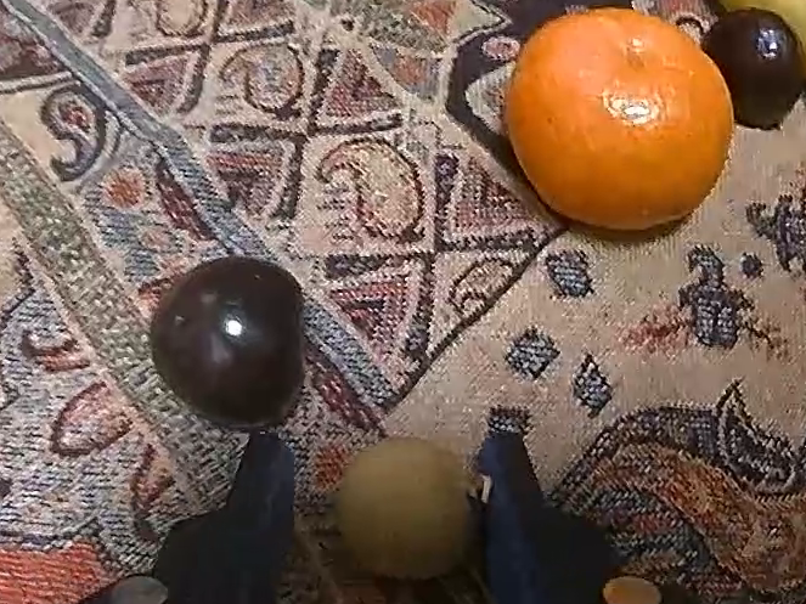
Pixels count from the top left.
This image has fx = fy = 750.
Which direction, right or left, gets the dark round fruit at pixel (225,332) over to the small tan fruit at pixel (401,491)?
right
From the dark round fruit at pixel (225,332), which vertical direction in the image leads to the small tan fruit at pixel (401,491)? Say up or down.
down
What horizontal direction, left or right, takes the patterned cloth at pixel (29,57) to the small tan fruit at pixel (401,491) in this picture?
right
